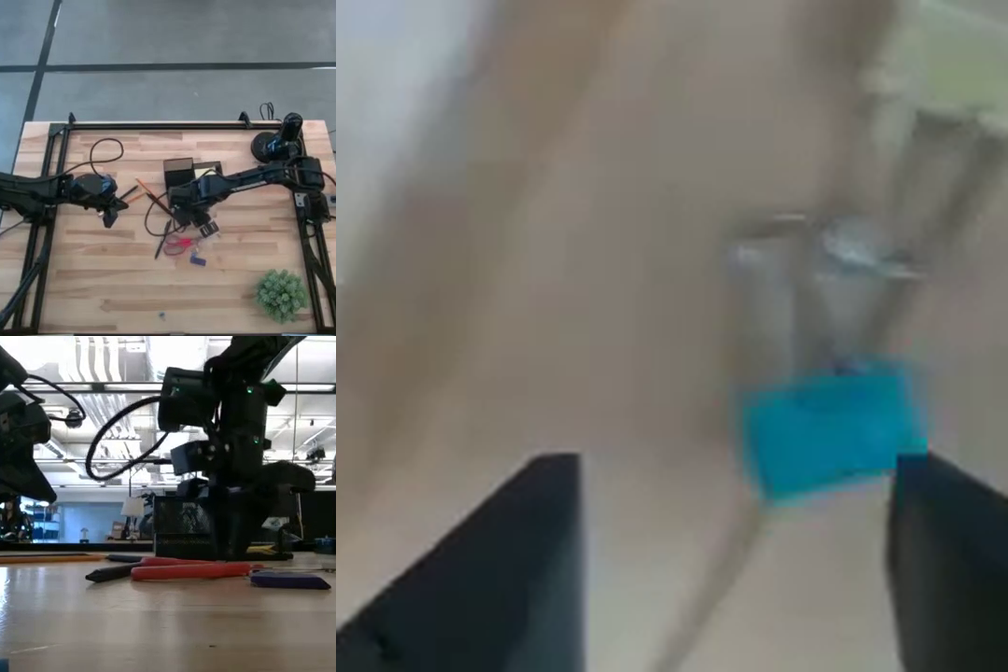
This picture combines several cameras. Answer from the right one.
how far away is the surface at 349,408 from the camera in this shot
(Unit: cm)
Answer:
I'd estimate 11.6 cm.
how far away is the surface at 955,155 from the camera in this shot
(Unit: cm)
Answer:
I'd estimate 11.5 cm.
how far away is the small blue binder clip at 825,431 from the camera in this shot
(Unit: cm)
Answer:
I'd estimate 11.6 cm.
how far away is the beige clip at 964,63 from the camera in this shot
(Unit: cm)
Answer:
I'd estimate 11.3 cm.
